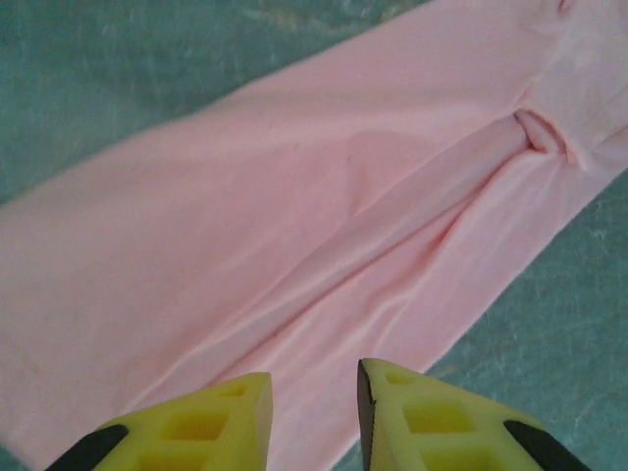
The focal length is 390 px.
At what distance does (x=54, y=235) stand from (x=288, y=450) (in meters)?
0.180

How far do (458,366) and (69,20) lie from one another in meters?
0.328

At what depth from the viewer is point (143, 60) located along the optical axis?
0.189 metres

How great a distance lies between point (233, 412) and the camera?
0.069 m

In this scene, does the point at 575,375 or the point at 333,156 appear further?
the point at 575,375

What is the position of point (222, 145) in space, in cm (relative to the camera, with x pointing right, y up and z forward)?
(-4.7, 4.9, 20.9)

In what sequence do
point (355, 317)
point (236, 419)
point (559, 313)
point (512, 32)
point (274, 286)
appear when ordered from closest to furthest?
point (236, 419) < point (274, 286) < point (355, 317) < point (512, 32) < point (559, 313)

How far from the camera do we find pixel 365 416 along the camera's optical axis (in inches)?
3.21

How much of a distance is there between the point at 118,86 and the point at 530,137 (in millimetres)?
315

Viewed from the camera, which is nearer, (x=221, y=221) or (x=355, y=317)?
(x=221, y=221)

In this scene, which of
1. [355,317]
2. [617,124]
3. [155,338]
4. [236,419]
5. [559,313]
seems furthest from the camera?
[617,124]

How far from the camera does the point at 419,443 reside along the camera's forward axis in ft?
0.190

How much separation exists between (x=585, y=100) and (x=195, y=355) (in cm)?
40.6

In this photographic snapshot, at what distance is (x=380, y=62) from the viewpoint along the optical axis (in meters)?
0.253

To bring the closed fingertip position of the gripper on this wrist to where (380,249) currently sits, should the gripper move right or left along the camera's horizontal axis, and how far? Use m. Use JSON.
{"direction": "right", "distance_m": 0.047}

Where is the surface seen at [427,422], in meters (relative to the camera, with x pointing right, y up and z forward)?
(0.022, -0.035, 0.072)

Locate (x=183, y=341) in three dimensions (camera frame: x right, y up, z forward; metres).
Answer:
(-0.067, -0.056, 0.205)

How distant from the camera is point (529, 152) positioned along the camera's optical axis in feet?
1.075

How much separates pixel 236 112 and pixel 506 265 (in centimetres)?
25.1

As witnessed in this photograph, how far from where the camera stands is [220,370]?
8.36 inches

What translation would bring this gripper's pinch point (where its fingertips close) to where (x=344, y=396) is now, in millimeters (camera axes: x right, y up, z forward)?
(22, -70, 158)

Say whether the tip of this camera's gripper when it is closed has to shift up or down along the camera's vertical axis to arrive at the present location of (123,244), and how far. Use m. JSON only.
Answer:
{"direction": "up", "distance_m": 0.031}

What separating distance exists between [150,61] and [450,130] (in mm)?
207

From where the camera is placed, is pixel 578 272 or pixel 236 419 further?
pixel 578 272

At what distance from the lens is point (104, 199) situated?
185 mm

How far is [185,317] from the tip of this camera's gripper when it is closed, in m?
0.131

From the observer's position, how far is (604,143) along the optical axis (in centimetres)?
38.2
